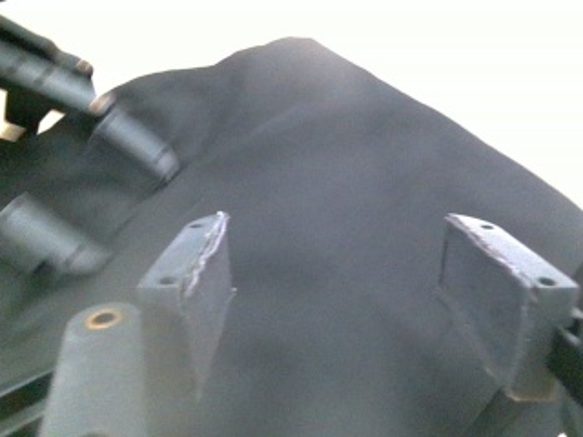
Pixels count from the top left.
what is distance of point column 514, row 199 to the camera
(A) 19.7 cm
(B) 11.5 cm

(A)

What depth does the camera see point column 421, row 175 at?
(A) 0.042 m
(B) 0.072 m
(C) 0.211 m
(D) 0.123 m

(C)

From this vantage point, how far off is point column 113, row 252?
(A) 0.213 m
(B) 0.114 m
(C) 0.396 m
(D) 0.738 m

(A)

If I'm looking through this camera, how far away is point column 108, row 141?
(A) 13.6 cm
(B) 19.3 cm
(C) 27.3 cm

(B)

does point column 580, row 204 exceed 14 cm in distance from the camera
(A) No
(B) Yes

(B)

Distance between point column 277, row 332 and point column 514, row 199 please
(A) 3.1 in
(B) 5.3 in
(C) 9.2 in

(B)

